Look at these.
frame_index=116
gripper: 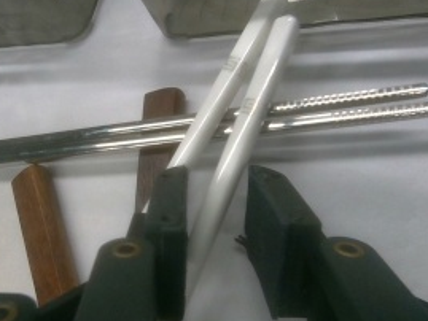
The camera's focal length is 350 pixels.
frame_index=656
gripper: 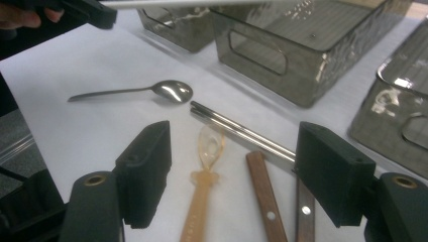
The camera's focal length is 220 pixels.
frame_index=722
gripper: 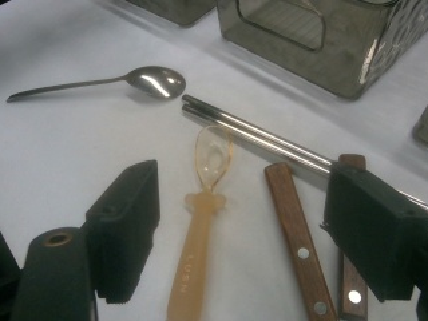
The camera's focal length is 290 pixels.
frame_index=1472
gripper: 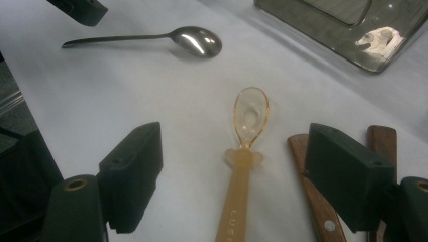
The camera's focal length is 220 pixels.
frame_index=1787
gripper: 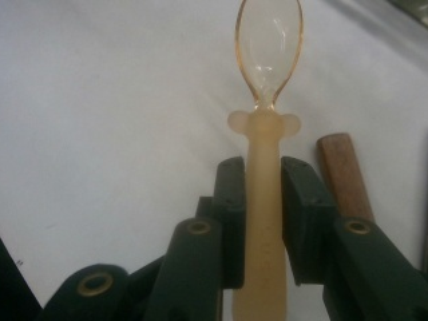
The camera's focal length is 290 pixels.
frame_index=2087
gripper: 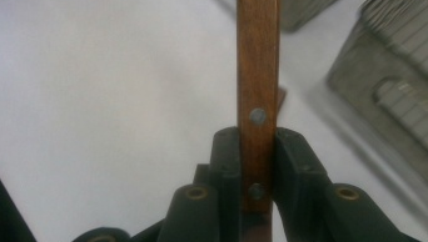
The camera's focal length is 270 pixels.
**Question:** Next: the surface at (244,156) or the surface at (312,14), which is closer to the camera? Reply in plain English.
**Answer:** The surface at (244,156).

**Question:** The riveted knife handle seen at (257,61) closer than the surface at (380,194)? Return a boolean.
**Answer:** True

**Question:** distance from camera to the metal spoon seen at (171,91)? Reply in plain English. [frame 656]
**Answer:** Close to 28.4 cm.

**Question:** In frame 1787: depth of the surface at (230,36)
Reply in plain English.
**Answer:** Maybe 17.5 cm.

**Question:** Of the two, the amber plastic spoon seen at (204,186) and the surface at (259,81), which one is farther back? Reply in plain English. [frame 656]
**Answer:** The surface at (259,81) is more distant.

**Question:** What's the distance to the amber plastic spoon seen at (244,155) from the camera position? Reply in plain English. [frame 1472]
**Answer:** Close to 15.5 cm.

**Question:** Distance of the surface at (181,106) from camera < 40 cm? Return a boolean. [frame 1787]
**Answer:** True

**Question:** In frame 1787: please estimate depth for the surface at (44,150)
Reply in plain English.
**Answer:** It's about 16.5 cm away.

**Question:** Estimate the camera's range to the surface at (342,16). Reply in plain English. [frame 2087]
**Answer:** The depth is 21.9 cm.

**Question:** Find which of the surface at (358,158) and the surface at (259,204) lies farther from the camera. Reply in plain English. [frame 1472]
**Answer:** I'd go with the surface at (259,204).

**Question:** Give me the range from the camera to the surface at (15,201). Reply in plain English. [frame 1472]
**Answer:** The surface at (15,201) sits about 21.3 cm away.

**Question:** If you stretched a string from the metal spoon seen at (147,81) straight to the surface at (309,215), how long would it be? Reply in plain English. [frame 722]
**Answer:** Roughly 17.7 cm.

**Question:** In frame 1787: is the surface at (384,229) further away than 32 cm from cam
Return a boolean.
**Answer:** False

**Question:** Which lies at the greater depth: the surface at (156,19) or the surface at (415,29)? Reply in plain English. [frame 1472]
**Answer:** My answer is the surface at (156,19).

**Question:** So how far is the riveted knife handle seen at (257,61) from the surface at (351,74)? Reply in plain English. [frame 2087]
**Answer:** Straight line: 11.3 cm.

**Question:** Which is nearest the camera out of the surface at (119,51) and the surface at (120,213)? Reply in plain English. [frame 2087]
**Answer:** The surface at (120,213) is the nearer one.

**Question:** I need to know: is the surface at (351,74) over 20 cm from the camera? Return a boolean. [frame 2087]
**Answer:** False

